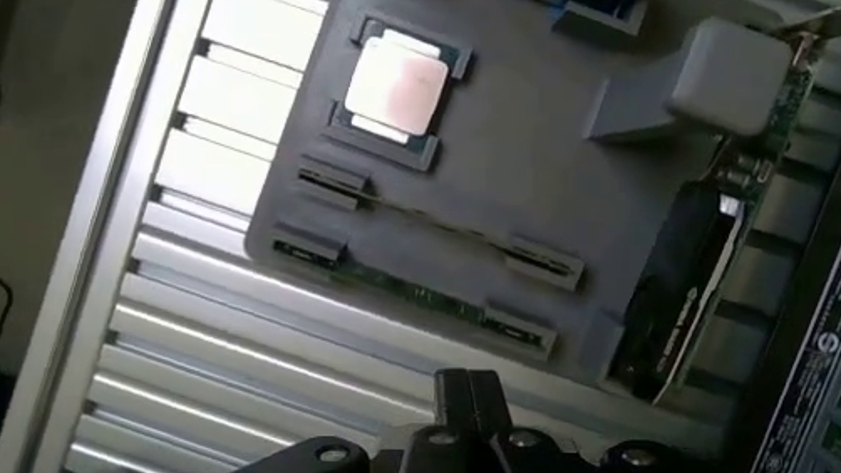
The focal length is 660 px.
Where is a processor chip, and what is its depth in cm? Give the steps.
Location: (399, 84)
Edges: (379, 133), (413, 38)
Size in the image = √((413 − 379)² + (133 − 38)²) = 101 px
True size ≈ 4.8 cm
Depth = focal length × true size / size in the image = 660 × 4.8 / 101 = 31.4 cm
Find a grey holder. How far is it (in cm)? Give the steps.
Location: (719, 84)
Edges: (686, 34), (692, 129)
Size in the image = √((692 − 686)² + (129 − 34)²) = 95 px
True size ≈ 2.9 cm
Depth = focal length × true size / size in the image = 660 × 2.9 / 95 = 20.1 cm
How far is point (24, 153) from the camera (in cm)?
121.9
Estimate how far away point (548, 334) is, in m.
0.311
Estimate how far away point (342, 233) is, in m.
0.334
